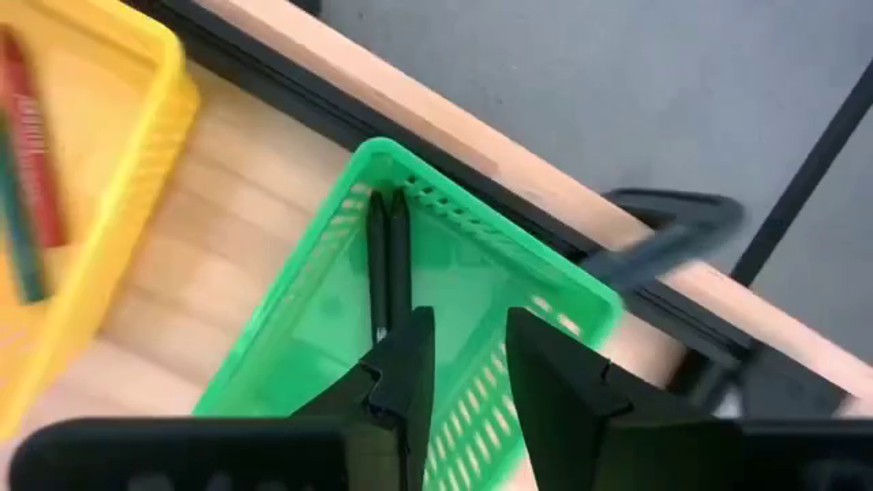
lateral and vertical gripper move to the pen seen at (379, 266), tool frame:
34 mm to the left, 23 mm down
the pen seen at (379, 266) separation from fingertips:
98 mm
